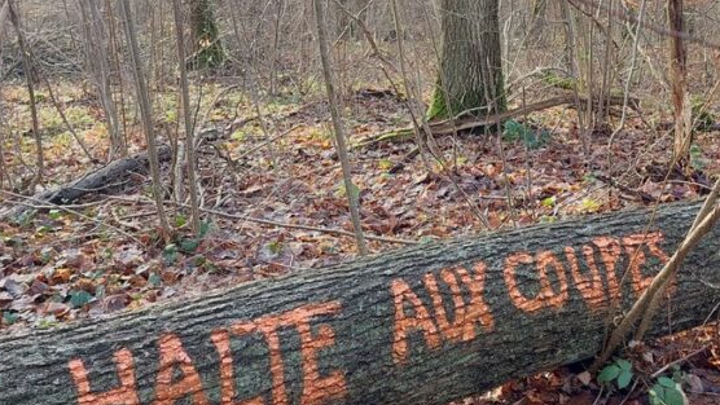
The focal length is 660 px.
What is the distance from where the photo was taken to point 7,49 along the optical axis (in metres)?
8.90

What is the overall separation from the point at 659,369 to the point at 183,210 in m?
3.20

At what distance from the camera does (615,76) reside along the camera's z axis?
5166mm

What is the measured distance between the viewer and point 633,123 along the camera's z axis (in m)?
5.80

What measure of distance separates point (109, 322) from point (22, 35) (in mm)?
3302

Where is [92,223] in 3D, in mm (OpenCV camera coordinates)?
(-1829, 131, 5085)

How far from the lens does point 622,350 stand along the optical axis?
2638 millimetres

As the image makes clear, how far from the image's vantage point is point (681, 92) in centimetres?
445

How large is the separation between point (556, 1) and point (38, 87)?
8390mm

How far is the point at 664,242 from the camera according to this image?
278 centimetres

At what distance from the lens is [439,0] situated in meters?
6.00

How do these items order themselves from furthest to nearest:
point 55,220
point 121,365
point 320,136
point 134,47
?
point 320,136 > point 55,220 > point 134,47 > point 121,365

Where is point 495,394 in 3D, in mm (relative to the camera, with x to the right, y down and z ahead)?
(563, 786, 2708)

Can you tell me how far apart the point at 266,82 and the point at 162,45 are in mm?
1657

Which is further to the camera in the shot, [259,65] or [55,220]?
[259,65]

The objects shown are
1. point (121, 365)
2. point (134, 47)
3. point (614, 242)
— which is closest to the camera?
point (121, 365)

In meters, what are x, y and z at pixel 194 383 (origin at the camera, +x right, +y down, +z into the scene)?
(-0.50, 0.57, 2.25)

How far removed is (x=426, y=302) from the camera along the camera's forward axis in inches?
98.7

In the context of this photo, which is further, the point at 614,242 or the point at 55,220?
the point at 55,220

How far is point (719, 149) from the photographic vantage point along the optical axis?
5.01 m

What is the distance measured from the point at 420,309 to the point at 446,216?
197 centimetres

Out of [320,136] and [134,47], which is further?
[320,136]

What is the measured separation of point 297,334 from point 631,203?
2.49 m
